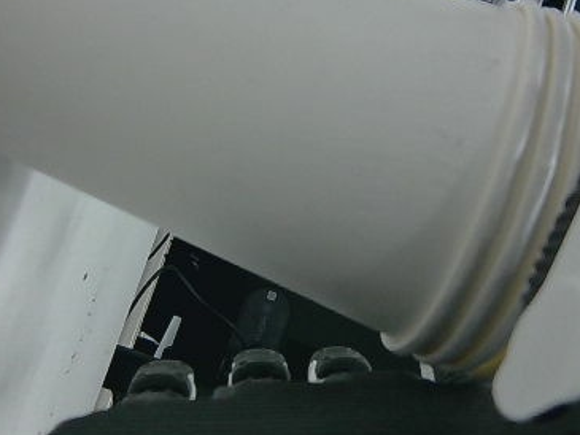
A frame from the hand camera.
(1) Would you say the spot at x=73, y=169 or the spot at x=525, y=188 is farther from the camera?
Solution: I think the spot at x=73, y=169.
(2) the cup @ x=255, y=127 vs the spot at x=91, y=183, which is further away
Solution: The spot at x=91, y=183 is deeper.
(3) What's the distance from my viewpoint to the spot at x=448, y=88?
Solution: I'd estimate 0.136 m.
(4) Say the depth of the spot at x=517, y=394.
Solution: 0.094 m from the camera.
(5) What's the camera depth reading for the spot at x=126, y=173?
Solution: It's roughly 0.156 m from the lens.
(6) Tell me how far into the scene the spot at x=100, y=116 sits, measured from the camera.
Solution: It's 0.149 m away.
